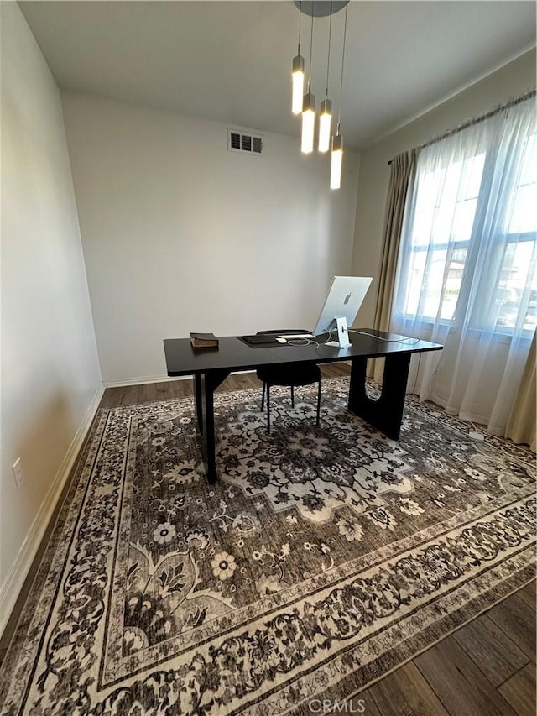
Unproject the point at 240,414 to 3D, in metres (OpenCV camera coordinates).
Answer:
(-0.26, 0.53, 2.65)

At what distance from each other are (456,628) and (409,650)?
0.73 feet

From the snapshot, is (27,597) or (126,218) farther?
(126,218)

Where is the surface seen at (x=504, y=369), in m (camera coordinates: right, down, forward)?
(1.93, 0.10, 2.30)

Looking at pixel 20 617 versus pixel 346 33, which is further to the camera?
pixel 346 33

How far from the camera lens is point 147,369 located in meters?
3.37

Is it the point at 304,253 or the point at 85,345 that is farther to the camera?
the point at 304,253

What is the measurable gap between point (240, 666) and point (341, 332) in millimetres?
1768

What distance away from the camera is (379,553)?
1331 mm

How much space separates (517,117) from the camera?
208 cm

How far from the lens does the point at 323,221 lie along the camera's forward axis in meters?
3.75

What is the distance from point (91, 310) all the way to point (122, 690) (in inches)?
117

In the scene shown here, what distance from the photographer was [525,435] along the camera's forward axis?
219 cm

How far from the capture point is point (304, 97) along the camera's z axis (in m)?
1.47

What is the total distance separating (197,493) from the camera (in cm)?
169

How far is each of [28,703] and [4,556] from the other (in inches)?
19.8

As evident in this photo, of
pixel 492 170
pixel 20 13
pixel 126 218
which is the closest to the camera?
pixel 20 13

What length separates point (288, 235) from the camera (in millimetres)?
3615

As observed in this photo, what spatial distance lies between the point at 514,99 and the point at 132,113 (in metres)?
3.27

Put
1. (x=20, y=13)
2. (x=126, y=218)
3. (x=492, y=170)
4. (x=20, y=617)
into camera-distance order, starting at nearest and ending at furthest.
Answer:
(x=20, y=617) < (x=20, y=13) < (x=492, y=170) < (x=126, y=218)

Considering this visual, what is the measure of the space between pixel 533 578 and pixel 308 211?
3803 mm

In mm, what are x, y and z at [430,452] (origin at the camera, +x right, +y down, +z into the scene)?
(1223, 712, 2129)

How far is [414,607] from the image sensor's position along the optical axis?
1118mm
